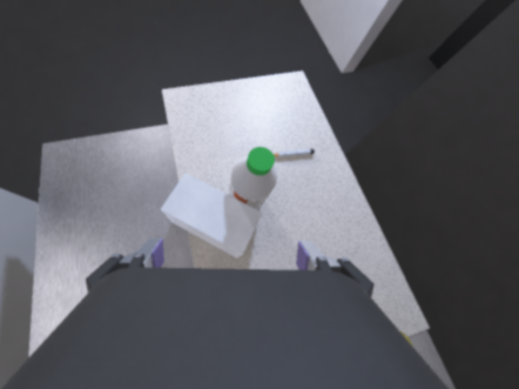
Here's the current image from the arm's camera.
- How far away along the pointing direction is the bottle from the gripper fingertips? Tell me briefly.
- Still 88 millimeters.
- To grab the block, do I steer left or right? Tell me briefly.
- Left!
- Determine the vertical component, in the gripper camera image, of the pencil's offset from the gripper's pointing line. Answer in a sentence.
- Nudge it 57 millimeters up.
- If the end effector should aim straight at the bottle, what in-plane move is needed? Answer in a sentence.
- Translate 27 millimeters to the right and 42 millimeters up.
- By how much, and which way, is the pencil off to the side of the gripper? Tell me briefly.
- Maybe 118 millimeters to the right.
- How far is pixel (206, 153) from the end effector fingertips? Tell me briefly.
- Around 255 millimeters, I'd say.
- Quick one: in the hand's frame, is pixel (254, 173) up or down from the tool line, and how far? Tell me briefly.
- Roughly 49 millimeters up.
